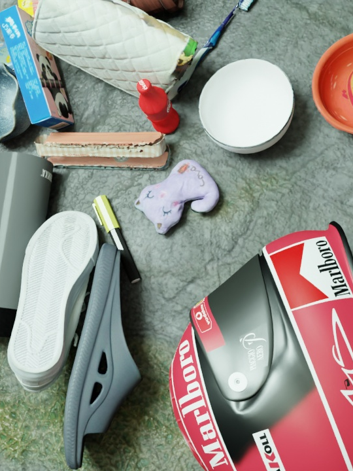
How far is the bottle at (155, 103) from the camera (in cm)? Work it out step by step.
Opposite edges: (140, 80), (173, 132)
Real size across the view ~ 7.8 cm
Apparent size = sqrt((173 - 140)**2 + (132 - 80)**2) = 62 px
Focal length ~ 600 px
Distance = focal length * real size / apparent size = 600 * 7.8 / 62 = 75.5 cm
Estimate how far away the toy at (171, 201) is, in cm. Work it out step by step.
Opposite edges: (148, 219), (209, 173)
Real size across the view ~ 9.6 cm
Apparent size = sqrt((209 - 148)**2 + (219 - 173)**2) = 76 px
Distance = focal length * real size / apparent size = 600 * 9.6 / 76 = 75.8 cm
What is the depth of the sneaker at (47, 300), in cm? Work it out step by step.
Opposite edges: (73, 210), (23, 387)
Real size across the view ~ 23.1 cm
Apparent size = sqrt((73 - 23)**2 + (387 - 210)**2) = 184 px
Distance = focal length * real size / apparent size = 600 * 23.1 / 184 = 75.3 cm
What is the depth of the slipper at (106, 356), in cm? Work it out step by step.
Opposite edges: (119, 250), (70, 467)
Real size across the view ~ 27.0 cm
Apparent size = sqrt((119 - 70)**2 + (467 - 250)**2) = 222 px
Distance = focal length * real size / apparent size = 600 * 27.0 / 222 = 73.0 cm
